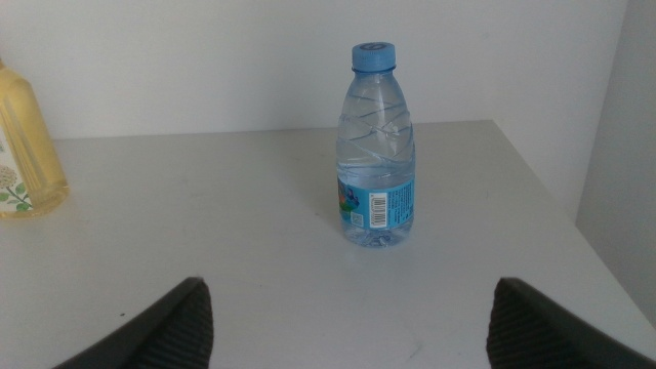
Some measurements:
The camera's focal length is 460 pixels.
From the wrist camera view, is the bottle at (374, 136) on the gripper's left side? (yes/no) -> No
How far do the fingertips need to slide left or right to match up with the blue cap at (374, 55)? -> Maybe 2.5 centimeters to the right.
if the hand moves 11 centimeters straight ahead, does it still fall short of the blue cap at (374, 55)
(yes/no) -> Yes
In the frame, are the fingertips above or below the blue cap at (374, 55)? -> The fingertips appear below the blue cap at (374, 55) in the frame.
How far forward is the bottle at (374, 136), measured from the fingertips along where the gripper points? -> 24.2 centimeters ahead.
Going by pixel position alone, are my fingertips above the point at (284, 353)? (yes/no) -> Yes.
